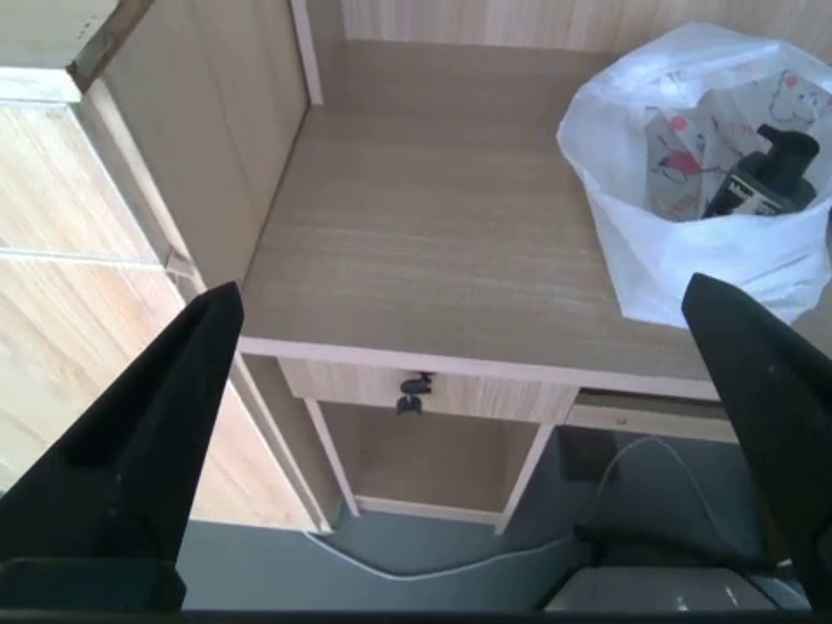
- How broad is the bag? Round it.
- ~0.24m
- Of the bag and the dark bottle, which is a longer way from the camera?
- the bag
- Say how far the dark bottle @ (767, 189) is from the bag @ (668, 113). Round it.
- ~0.21m
